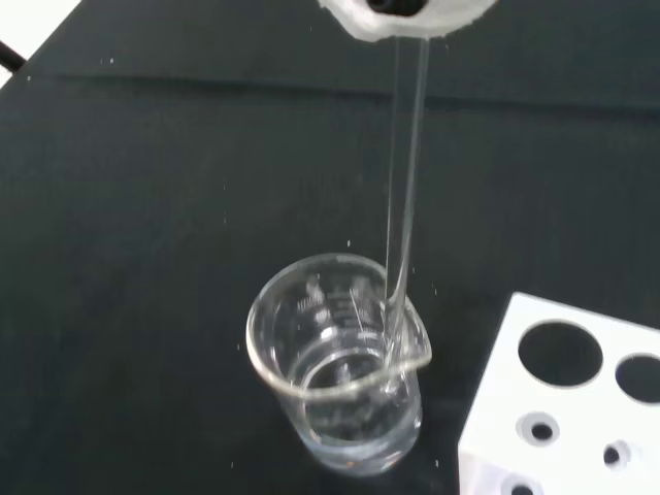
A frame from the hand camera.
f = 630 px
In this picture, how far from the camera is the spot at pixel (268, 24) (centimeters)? 57.1 cm
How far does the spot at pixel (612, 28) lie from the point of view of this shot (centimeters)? 48.4 cm
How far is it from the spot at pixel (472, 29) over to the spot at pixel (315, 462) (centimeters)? 36.6 cm
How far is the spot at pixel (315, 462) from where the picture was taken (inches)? 12.7 in
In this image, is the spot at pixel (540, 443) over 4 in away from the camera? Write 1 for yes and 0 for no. 1
